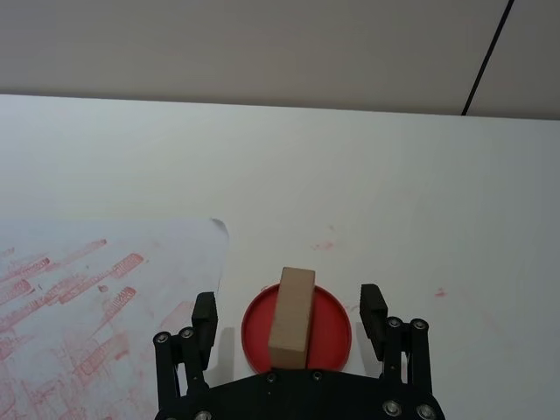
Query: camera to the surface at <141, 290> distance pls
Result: Maybe 232 mm.
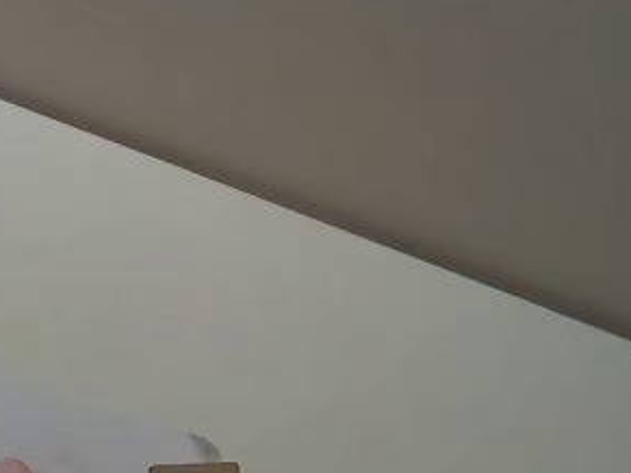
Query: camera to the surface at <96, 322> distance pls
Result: Maybe 320 mm.
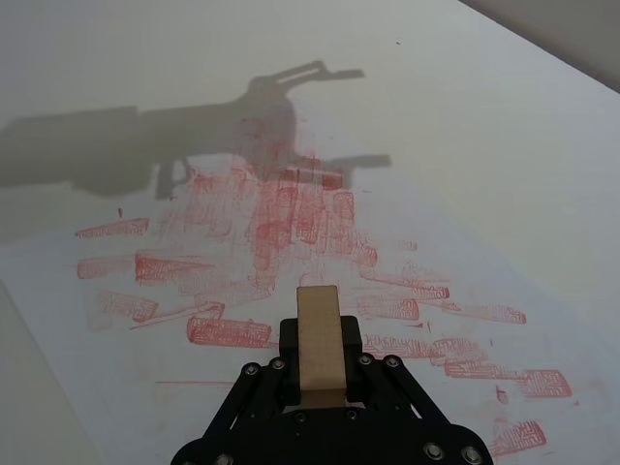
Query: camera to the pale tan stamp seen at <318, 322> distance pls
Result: Maybe 152 mm.
